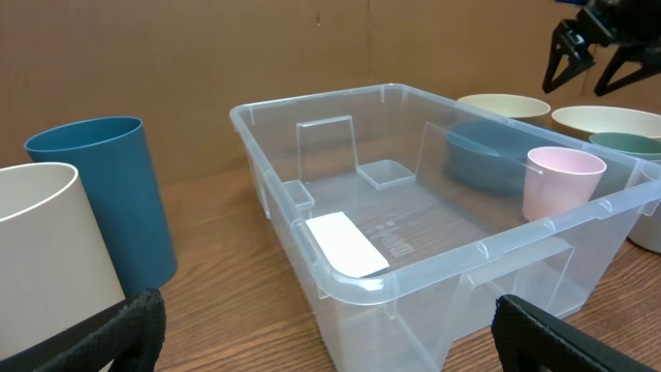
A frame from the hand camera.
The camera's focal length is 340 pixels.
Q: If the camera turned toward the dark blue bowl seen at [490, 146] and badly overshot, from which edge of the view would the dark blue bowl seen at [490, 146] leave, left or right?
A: Left
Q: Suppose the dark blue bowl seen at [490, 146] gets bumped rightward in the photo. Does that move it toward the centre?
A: No
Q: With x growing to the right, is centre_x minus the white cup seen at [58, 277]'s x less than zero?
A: No
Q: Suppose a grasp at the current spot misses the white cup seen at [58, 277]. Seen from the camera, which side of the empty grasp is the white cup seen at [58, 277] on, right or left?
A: Left
